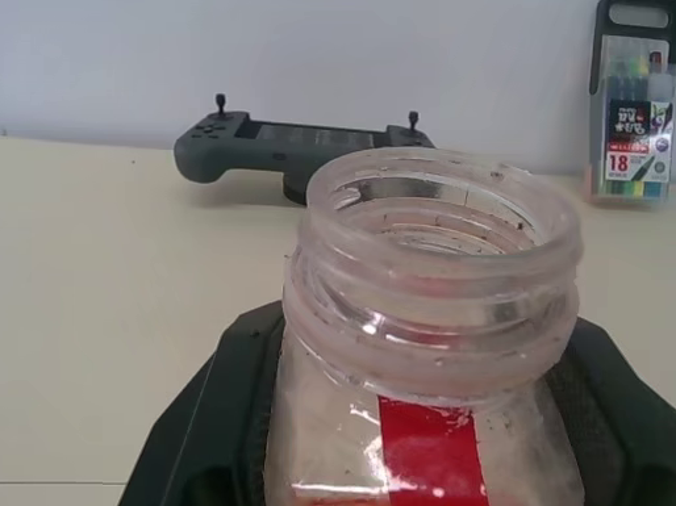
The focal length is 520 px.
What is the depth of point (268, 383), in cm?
7.1
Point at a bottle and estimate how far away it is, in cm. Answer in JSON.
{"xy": [421, 463], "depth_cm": 6.4}
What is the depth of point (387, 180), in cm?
8.5
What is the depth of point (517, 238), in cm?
8.2
